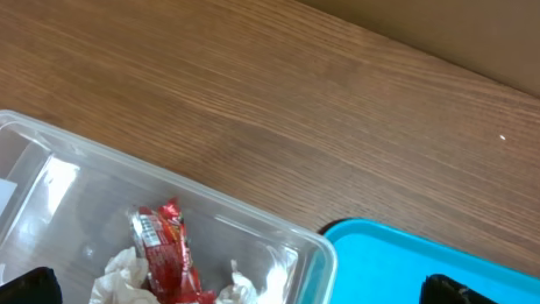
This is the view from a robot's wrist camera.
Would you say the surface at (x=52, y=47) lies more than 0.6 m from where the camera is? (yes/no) no
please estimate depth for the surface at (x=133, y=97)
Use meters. 0.427
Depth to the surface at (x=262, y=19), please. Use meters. 0.467
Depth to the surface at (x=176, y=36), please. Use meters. 0.452
